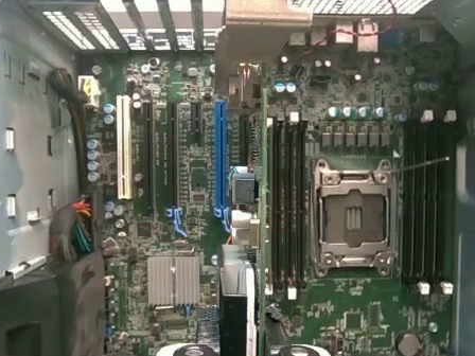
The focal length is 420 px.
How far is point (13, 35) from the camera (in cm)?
24.3
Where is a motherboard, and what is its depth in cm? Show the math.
Location: (322, 172)
Endpoints: (105, 202), (452, 197)
Size in pixels = √((452 - 105)² + (202 - 197)²) = 347 px
True size ≈ 30.4 cm
Distance from the camera = focal length × true size / size in pixels = 420 × 30.4 / 347 = 36.8 cm
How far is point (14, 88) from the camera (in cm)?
24.5
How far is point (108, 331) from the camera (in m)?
0.363
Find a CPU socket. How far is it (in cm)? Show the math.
Location: (353, 206)
Endpoints: (353, 171), (353, 266)
Size in pixels = 266 - 171 = 95 px
True size ≈ 8.3 cm
Distance from the camera = focal length × true size / size in pixels = 420 × 8.3 / 95 = 36.7 cm
